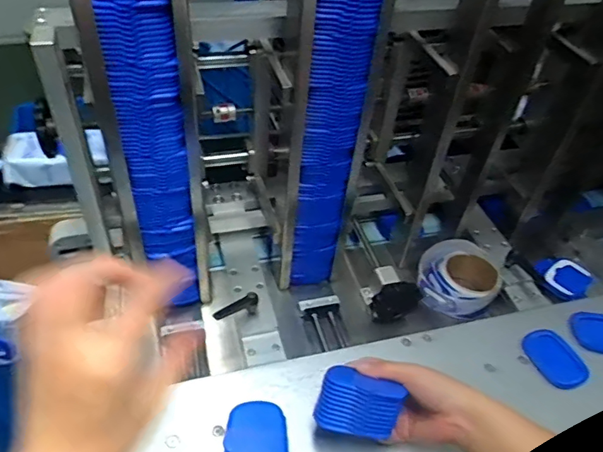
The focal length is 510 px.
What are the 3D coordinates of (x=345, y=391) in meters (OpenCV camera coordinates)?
(0.043, 0.165, 0.505)

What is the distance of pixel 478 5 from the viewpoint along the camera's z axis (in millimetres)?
543

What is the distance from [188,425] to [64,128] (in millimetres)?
352

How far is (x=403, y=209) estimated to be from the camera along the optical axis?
75.9cm

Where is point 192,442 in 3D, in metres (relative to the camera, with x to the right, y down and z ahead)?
(-0.120, 0.238, 0.555)

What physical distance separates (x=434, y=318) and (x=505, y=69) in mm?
381

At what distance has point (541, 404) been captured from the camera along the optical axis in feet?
2.06

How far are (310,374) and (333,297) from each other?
0.15 meters

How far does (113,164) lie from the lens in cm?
53.9

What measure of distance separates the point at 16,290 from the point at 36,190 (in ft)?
0.72

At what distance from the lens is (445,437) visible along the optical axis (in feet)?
1.68

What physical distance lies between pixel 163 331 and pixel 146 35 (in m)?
0.40

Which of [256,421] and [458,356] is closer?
[256,421]

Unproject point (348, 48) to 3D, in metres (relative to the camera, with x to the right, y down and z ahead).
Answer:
(0.048, -0.181, 0.517)

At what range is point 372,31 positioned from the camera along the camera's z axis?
513mm

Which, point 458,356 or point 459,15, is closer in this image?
point 459,15

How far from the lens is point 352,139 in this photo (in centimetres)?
59.6

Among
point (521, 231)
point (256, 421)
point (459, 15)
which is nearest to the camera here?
point (256, 421)

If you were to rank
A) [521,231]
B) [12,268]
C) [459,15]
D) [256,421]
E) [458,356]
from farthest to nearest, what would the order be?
[12,268]
[521,231]
[458,356]
[459,15]
[256,421]

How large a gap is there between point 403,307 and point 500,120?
15.52 inches

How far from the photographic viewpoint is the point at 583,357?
0.66 meters

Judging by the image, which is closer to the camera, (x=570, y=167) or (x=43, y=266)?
(x=570, y=167)

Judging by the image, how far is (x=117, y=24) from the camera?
1.440 feet
